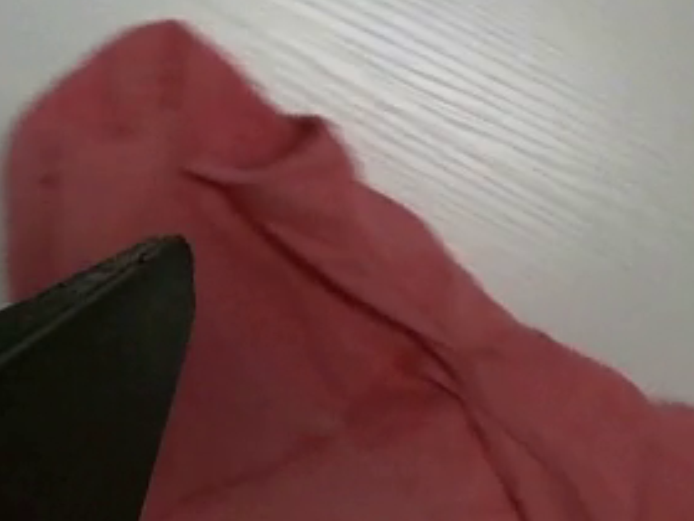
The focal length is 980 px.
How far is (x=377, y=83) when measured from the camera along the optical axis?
34.4 cm

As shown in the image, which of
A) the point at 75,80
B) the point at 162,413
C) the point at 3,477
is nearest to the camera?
the point at 3,477

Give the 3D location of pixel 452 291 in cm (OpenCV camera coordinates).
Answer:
(3.8, 1.1, 35.3)

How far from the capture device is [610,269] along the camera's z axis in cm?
36.5

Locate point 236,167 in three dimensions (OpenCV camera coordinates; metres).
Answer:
(-0.036, -0.032, 0.334)

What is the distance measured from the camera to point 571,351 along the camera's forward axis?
360mm

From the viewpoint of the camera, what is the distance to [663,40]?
1.177 ft

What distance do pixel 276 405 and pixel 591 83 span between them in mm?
163

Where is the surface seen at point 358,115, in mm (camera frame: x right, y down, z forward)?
(4, -51, 344)

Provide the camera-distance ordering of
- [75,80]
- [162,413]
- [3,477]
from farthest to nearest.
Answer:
[75,80], [162,413], [3,477]

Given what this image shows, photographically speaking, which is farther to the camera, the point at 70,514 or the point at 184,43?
the point at 184,43

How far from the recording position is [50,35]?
32.5 centimetres

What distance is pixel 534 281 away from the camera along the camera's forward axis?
36.0 cm

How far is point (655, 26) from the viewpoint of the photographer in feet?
1.17

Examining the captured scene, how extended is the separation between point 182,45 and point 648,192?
18.0 centimetres

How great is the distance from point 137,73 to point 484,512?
0.20 m

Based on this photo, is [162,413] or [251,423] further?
[251,423]

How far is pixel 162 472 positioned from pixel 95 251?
2.96 inches

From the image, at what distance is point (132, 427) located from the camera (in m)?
0.14

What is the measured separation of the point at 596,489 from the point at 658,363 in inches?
2.23

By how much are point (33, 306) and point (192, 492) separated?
0.23 m

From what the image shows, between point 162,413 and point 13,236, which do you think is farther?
point 13,236

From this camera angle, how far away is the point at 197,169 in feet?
1.08
